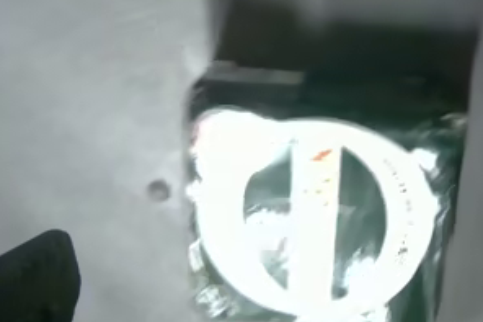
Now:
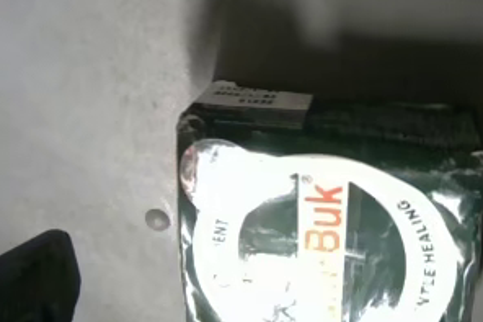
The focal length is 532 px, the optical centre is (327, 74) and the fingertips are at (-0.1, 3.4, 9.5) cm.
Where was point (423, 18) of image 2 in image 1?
[402, 6]
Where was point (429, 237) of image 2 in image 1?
[408, 192]
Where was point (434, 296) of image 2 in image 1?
[413, 244]
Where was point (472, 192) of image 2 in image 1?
[446, 148]
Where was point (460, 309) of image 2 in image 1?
[436, 255]
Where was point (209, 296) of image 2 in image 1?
[212, 255]
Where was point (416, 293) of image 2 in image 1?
[397, 242]
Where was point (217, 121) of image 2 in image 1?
[225, 92]
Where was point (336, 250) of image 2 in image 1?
[327, 206]
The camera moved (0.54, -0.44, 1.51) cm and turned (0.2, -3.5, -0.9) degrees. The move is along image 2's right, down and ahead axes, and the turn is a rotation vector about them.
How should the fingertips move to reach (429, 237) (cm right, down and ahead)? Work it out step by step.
In image 1: (408, 192)
Lens distortion: small
Corrected for the turn = (408, 192) rotated by (-0.2, 3.5, 0.9) degrees = (440, 197)
Parallax in y = 197 - 237 = -40 px
Pixels from centre = 197 - 74 = 123 px
Depth = (focal length * move down - pixels from centre * move ahead) / parallax = (532 * (-0.44) - 123 * 1.51) / (-40) = (-234.08 - 185.73) / (-40) = -419.81 / (-40) = 10.5 cm
Right of the camera = (x - centre x) * depth / focal length = (429 - 327) * 10.5 / 532 = 2.0 cm
Down from the camera = (y - centre y) * depth / focal length = (237 - 74) * 10.5 / 532 = 3.2 cm
Offset = (right, down, depth) - fingertips = (2.0, 3.2, 10.5) - (-0.1, 3.4, 9.5) = (2.1, -0.2, 1.0) cm
Between the fingers? maybe
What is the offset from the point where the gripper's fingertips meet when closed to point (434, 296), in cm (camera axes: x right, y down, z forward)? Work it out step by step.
In image 1: (413, 244)
Lens distortion: small
Corrected for the turn = (413, 244) rotated by (-0.2, 3.5, 0.9) degrees = (444, 250)
Parallax in y = 250 - 296 = -46 px
Pixels from centre = 250 - 74 = 176 px
Depth = (focal length * move down - pixels from centre * move ahead) / parallax = (532 * (-0.44) - 176 * 1.51) / (-46) = (-234.08 - 265.76) / (-46) = -499.84 / (-46) = 10.9 cm
Right of the camera = (x - centre x) * depth / focal length = (434 - 327) * 10.9 / 532 = 2.2 cm
Down from the camera = (y - centre y) * depth / focal length = (296 - 74) * 10.9 / 532 = 4.5 cm
Offset = (right, down, depth) - fingertips = (2.2, 4.5, 10.9) - (-0.1, 3.4, 9.5) = (2.3, 1.1, 1.4) cm
Between the fingers? maybe
